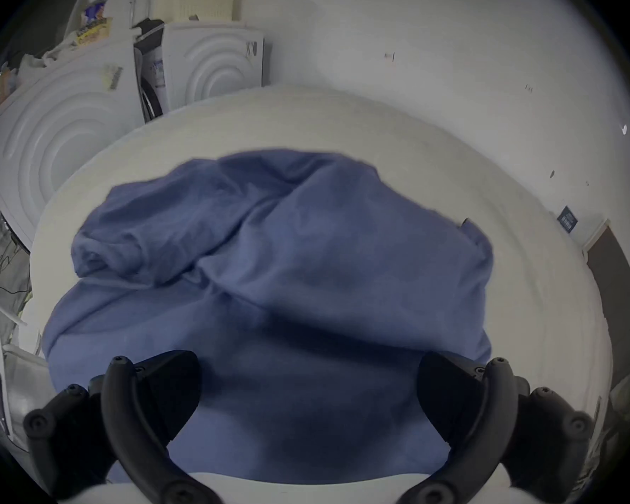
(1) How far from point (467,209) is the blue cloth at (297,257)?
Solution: Around 26.9 cm.
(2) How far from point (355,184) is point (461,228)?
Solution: Around 13.2 cm.
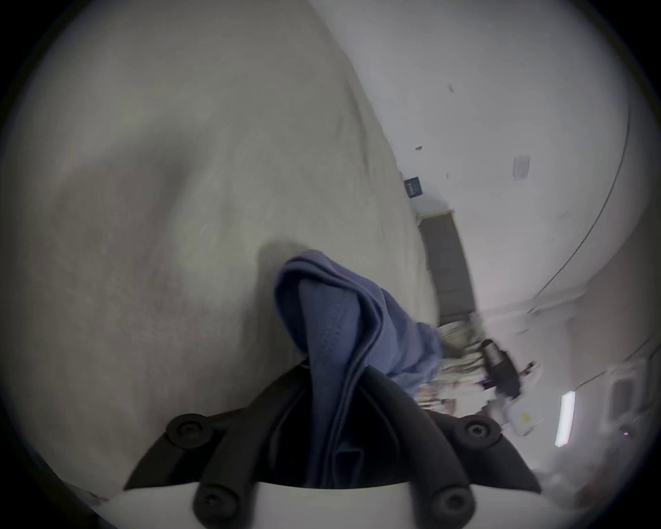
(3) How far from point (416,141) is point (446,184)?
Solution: Around 40.3 cm.
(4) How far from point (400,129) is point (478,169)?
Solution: Around 61.6 cm.
